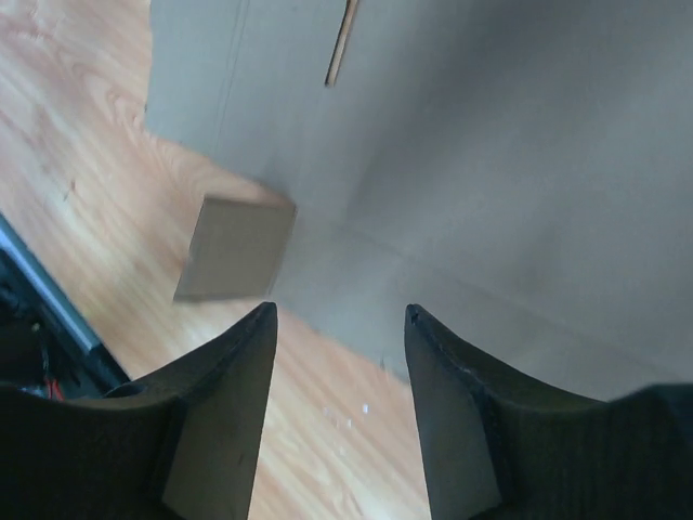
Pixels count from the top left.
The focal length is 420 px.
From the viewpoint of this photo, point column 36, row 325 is 0.348 meters away.
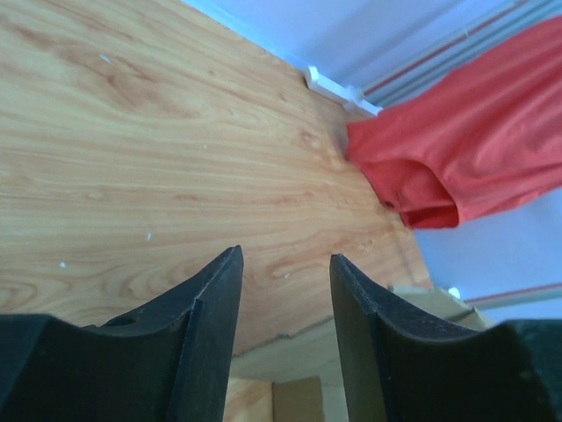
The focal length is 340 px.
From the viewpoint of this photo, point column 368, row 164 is 0.665 meters away.
